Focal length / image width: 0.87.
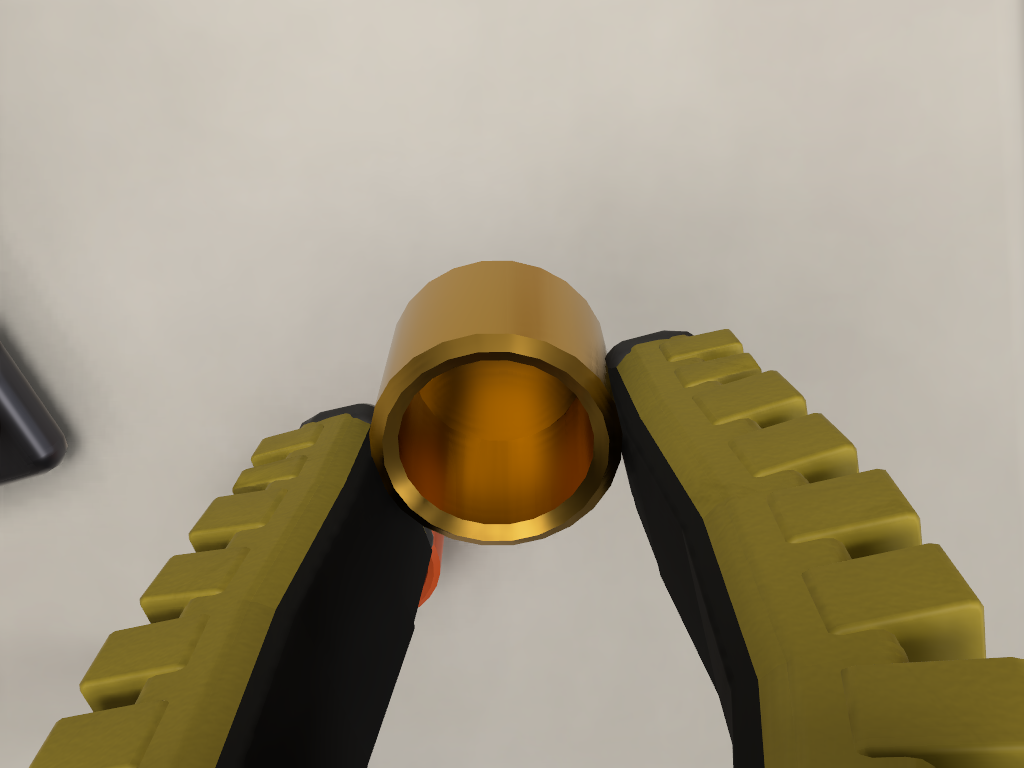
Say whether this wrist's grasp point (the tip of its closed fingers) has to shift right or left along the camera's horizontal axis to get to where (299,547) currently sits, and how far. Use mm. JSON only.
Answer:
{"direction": "left", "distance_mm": 26}

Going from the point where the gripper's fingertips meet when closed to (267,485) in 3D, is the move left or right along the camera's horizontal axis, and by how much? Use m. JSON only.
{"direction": "left", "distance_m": 0.034}

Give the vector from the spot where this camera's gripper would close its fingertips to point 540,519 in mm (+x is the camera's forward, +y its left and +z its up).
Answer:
(-6, -4, -7)

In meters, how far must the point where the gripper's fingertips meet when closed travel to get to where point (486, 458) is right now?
0.011

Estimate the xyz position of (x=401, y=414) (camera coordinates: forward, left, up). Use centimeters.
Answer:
(12.5, 1.5, -0.4)

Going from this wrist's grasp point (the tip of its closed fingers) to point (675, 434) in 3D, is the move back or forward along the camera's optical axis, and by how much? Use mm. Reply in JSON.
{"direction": "back", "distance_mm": 32}

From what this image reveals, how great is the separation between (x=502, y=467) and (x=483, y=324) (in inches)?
1.34

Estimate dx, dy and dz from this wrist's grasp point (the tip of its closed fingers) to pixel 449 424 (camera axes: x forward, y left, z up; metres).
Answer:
(0.013, 0.011, 0.006)

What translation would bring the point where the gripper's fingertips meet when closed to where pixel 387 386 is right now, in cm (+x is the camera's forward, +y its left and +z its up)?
(-1.7, 1.7, 1.3)

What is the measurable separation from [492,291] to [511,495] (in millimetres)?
33

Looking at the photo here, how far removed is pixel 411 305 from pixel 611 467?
41 mm

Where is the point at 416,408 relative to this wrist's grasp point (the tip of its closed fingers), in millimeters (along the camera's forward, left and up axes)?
(5, 16, 9)

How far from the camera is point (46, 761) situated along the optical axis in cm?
8.4

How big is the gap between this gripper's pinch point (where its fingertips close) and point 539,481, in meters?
0.005

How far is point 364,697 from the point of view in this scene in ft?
0.369

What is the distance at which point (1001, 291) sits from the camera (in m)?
0.278

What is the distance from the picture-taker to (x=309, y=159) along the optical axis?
25.8 cm

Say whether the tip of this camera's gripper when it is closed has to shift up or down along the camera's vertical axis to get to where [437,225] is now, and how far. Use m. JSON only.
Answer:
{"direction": "up", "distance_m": 0.060}

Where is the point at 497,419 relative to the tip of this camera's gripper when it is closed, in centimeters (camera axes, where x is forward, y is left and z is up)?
(1.3, 0.3, 0.7)

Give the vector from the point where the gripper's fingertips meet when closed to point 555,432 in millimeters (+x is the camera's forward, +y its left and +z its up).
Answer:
(10, -7, 5)
